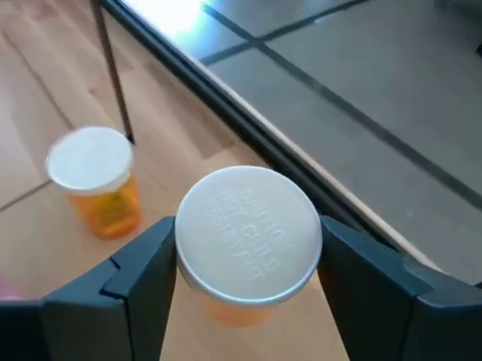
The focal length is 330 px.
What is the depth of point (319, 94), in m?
1.684
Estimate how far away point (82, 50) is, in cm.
43.7
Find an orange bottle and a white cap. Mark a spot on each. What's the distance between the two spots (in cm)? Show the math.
Orange bottle: pixel (89, 160), depth ≈ 18.2 cm
White cap: pixel (248, 224), depth ≈ 9.2 cm
Gap across the image ≈ 8.5 cm
Depth gap = 18.2 − 9.2 = 9.0 cm
Distance = √(gap across the image² + depth gap²) = √(8.5² + 9.0²) = 12.4 cm
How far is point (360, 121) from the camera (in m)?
1.565
